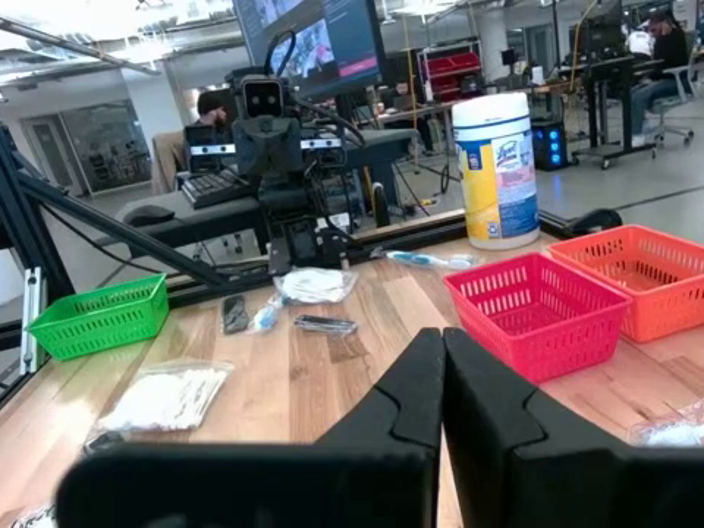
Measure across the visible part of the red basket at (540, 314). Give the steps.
Actual size ≈ 16.6 cm
Edges: (457, 274), (610, 355)
Apparent size = sqrt((610 - 457)^2 + (355 - 274)^2) = 173 px
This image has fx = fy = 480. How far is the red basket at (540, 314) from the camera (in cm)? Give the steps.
Depth = focal length * actual size / apparent size = 480 * 16.6 / 173 = 46.1 cm
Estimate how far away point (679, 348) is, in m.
0.403
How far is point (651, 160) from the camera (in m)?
4.621
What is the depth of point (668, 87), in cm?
461.3
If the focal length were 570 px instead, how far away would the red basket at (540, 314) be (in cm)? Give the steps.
Depth = focal length * actual size / apparent size = 570 * 16.6 / 173 = 54.7 cm
